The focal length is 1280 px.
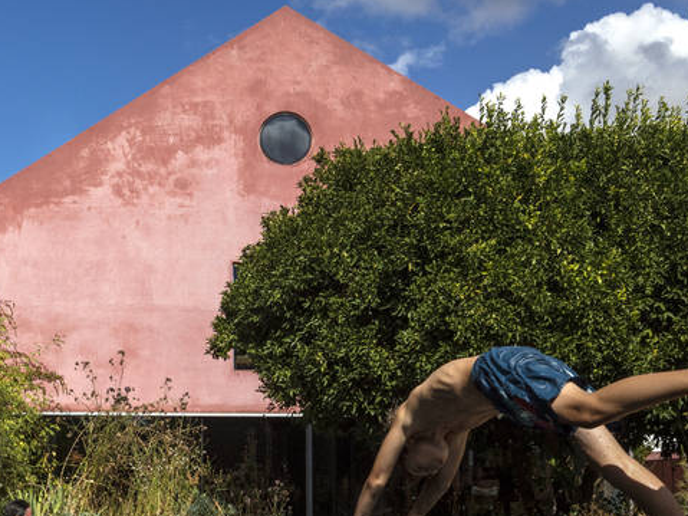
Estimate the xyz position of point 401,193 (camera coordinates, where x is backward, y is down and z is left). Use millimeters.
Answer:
(-15212, -750, -647)

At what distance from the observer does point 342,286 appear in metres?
15.9

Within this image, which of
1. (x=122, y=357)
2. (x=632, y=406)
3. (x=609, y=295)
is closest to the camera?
(x=632, y=406)

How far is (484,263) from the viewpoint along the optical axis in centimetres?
1418

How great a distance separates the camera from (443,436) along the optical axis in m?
6.13

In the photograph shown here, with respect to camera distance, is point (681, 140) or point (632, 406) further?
point (681, 140)

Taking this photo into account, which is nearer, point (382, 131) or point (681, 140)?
point (681, 140)

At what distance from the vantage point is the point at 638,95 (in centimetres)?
1642

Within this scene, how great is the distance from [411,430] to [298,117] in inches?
758

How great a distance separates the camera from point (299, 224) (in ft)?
55.6

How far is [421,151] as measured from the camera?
624 inches

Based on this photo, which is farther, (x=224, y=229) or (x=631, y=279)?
(x=224, y=229)

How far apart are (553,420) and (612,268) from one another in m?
8.80

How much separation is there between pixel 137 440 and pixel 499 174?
692 centimetres

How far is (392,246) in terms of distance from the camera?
49.5 feet

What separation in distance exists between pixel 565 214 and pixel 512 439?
2.84 m

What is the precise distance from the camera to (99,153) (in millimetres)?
24490

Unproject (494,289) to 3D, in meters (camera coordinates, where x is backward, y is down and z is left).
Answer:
(-13.88, 0.34, -1.56)

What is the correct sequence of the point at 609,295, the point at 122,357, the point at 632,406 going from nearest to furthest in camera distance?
the point at 632,406
the point at 609,295
the point at 122,357

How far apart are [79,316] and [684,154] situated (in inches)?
490

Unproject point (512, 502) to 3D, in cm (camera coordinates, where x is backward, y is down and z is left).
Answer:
(-1569, 291, -197)

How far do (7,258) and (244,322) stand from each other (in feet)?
27.4

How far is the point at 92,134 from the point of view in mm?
24523
